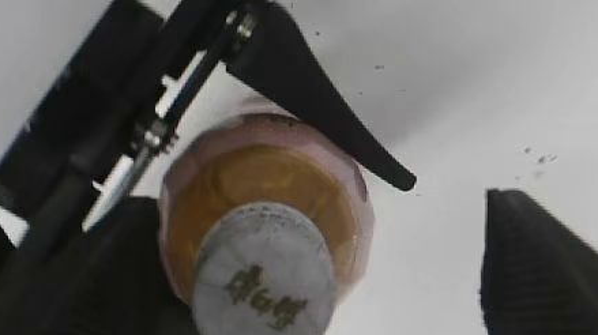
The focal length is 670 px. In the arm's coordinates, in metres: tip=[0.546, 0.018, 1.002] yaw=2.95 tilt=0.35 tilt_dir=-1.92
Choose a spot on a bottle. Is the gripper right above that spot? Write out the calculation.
Bottle: at (267, 215)
Spot straight below the gripper: (317, 210)
Error right in the picture ≈ -0.011 m
Error up in the picture ≈ 0.000 m
Picture right, in the arm's axes = (cos(yaw), sin(yaw)) = (cos(2.95), sin(2.95)) = (-0.982, 0.190)
Picture up, in the arm's axes = (-sin(yaw), cos(yaw)) = (-0.190, -0.982)
Move = error right × picture right + error up × picture up = -0.011 × (-0.982, 0.190) + 0.000 × (-0.190, -0.982) = (0.011, -0.002) m
Target = tip + move = (0.546, 0.018) + (0.011, -0.002) = (0.557, 0.016) m
Length of the move = √(0.011² + (-0.002)²) = 0.011 m
Lined up (within 0.02 m)? 0.011 < 0.02, so yes
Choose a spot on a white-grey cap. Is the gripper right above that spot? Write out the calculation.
White-grey cap: at (264, 283)
Spot straight below the gripper: (317, 210)
Error right in the picture ≈ -0.012 m
Error up in the picture ≈ -0.012 m
Picture right, in the arm's axes = (cos(yaw), sin(yaw)) = (cos(2.95), sin(2.95)) = (-0.982, 0.190)
Picture up, in the arm's axes = (-sin(yaw), cos(yaw)) = (-0.190, -0.982)
Move = error right × picture right + error up × picture up = -0.012 × (-0.982, 0.190) + (-0.012) × (-0.190, -0.982) = (0.014, 0.010) m
Target = tip + move = (0.546, 0.018) + (0.014, 0.010) = (0.560, 0.028) m
Length of the move = √(0.014² + 0.010²) = 0.017 m
Lined up (within 0.02 m)? 0.017 < 0.02, so yes
